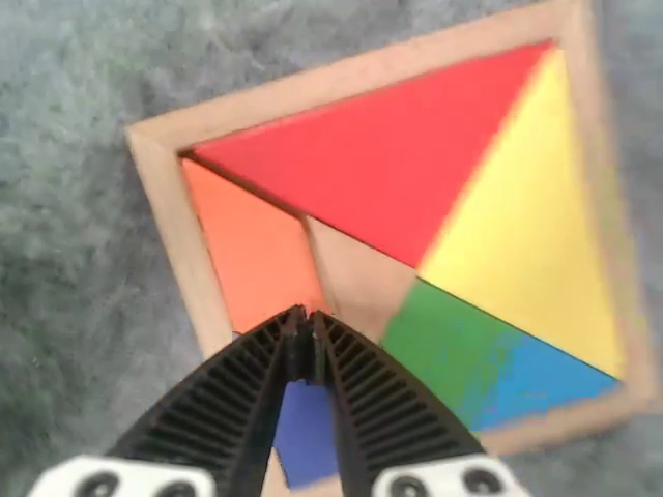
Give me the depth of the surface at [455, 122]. Looks like 12.9 cm.
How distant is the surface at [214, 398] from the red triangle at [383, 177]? About 7.2 cm.
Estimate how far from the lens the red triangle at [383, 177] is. Roughly 13.0 cm.
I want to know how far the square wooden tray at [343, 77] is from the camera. It's about 12.9 cm away.
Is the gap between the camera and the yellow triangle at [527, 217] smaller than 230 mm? yep
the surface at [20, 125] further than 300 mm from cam nope
